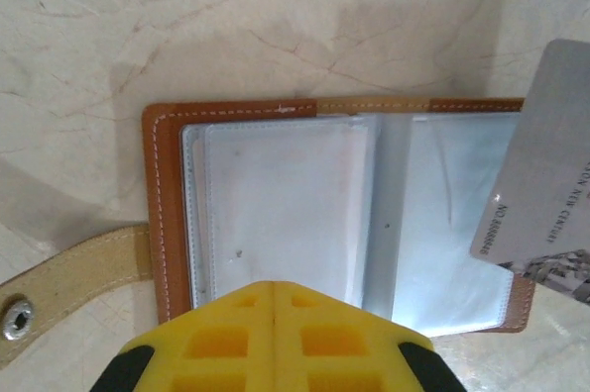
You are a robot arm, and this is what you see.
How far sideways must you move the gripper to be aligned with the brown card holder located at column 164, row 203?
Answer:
Estimate: 0.036 metres to the left.
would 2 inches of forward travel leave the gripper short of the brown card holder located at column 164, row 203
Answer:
No
